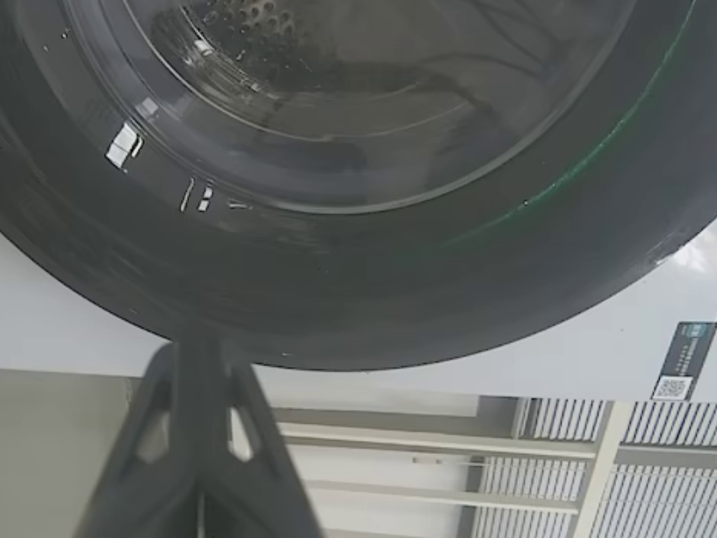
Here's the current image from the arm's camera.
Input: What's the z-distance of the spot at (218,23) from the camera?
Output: 16.2 inches
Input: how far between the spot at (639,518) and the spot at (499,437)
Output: 14.5 inches
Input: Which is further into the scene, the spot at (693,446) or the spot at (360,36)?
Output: The spot at (693,446)
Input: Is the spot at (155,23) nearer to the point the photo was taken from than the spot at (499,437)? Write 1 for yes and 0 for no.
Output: 1
